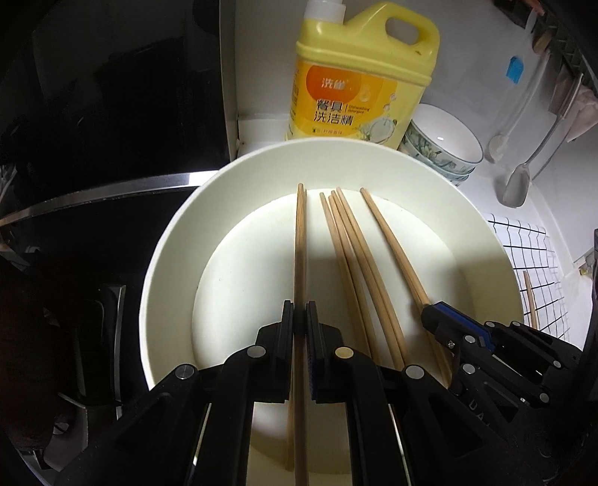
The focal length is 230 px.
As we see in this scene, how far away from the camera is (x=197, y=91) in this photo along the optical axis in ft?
0.523

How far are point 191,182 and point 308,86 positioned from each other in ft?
0.555

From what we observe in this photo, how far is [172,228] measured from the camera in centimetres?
12.6

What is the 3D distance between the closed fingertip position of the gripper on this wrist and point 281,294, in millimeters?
46

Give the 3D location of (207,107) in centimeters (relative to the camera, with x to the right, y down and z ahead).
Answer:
(-8.9, -13.8, 17.7)

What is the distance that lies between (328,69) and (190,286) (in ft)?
0.682

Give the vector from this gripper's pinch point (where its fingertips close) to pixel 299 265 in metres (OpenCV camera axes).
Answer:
(0.000, -0.023, 0.050)

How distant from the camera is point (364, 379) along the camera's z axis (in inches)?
2.45

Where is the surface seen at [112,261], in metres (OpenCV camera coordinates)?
(-0.206, 0.013, 0.192)

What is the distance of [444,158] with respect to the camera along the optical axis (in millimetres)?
208

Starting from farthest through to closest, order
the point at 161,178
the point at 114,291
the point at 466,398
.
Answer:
the point at 161,178 > the point at 114,291 > the point at 466,398

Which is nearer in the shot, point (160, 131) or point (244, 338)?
point (244, 338)

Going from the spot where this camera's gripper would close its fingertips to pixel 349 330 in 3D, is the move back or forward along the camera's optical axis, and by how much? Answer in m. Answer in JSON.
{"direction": "forward", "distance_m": 0.034}

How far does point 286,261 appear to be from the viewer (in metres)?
0.187

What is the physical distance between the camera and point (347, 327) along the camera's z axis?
0.545 feet

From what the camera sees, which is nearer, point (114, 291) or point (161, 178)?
point (114, 291)

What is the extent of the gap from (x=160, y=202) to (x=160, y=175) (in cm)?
3.9

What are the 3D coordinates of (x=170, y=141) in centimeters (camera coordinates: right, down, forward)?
(-14.0, -11.8, 20.1)

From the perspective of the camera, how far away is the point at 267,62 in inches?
8.08

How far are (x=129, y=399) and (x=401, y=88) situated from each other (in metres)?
0.389

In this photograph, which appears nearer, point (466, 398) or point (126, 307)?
point (466, 398)

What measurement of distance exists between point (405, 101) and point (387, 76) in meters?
0.040

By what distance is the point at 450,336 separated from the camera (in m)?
0.113

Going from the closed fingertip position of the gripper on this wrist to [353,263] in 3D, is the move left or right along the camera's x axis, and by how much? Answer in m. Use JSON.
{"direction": "right", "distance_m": 0.046}

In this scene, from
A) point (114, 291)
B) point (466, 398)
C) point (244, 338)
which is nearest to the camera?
point (466, 398)

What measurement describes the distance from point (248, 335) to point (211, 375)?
3.46 inches

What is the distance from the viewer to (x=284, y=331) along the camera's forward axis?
9.3cm
